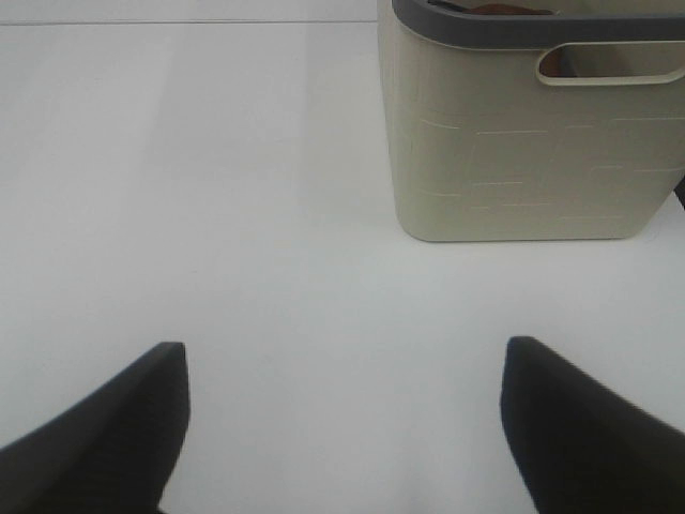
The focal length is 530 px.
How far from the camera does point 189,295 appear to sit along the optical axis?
1.420ft

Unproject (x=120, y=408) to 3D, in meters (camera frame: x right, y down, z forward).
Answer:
(-0.036, 0.027, 0.087)

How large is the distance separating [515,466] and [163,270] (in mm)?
304

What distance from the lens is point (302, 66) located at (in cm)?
64.7

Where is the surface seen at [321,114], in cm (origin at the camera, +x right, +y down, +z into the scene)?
(-2.3, -13.7, 58.8)

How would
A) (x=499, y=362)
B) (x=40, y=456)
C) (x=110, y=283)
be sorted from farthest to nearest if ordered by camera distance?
(x=110, y=283) → (x=499, y=362) → (x=40, y=456)

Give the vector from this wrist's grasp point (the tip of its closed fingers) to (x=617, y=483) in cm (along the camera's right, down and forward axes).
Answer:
(3.9, 0.4, -4.3)

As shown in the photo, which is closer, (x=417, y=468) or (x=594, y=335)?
(x=417, y=468)

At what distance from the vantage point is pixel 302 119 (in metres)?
0.58

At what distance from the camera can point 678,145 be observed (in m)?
0.37

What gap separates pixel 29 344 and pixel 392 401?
272 millimetres

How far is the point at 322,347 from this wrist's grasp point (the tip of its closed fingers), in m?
0.29

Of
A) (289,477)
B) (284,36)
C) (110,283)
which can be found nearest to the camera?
(289,477)

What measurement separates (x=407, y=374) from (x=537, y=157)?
0.18 metres

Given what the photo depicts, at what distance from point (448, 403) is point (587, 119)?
212 millimetres

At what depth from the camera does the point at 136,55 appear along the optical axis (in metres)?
0.66

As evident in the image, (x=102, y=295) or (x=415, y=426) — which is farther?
(x=102, y=295)

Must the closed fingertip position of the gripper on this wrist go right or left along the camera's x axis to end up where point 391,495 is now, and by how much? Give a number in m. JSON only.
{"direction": "right", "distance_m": 0.030}

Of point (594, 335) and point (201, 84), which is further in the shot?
point (201, 84)

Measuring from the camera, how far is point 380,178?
52.3 centimetres

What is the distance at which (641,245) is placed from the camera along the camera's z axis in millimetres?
471

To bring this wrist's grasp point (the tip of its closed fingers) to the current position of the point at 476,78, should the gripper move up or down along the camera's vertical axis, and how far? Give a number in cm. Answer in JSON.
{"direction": "up", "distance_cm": 12.8}

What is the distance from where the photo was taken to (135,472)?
92 mm

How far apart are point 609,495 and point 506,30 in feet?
0.89

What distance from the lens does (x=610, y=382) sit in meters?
0.39

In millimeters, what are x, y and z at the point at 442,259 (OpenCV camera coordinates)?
(86, 18, 459)
